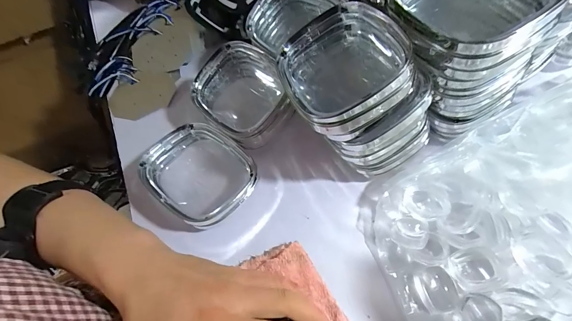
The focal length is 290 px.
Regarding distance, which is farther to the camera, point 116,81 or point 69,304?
point 116,81

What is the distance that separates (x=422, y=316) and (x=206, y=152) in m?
0.291

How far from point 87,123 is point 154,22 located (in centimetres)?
48.6

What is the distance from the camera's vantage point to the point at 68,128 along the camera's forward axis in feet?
2.609

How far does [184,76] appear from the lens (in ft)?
1.485

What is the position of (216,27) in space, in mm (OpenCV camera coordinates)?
(-109, -207, 450)

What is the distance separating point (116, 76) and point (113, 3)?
227 mm

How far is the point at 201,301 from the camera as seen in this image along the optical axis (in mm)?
212

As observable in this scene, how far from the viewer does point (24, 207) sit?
25.2 centimetres

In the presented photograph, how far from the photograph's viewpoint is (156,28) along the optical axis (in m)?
0.462

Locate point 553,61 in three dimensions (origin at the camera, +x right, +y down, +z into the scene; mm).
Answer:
(389, -144, 419)

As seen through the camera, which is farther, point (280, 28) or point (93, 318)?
point (280, 28)

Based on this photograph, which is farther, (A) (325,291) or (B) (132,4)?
(B) (132,4)

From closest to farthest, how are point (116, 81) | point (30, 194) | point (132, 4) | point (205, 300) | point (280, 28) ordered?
point (205, 300) < point (30, 194) < point (280, 28) < point (116, 81) < point (132, 4)

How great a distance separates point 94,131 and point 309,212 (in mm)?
753

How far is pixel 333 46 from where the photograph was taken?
297 millimetres

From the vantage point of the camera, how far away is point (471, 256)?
0.282 metres

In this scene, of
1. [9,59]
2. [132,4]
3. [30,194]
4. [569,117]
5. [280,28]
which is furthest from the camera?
[9,59]

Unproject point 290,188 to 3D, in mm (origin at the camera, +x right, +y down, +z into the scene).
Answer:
(5, 33, 345)

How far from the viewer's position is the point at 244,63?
379 millimetres

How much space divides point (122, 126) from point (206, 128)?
0.147 m

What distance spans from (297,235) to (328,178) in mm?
78

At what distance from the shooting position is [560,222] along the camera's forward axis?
265mm
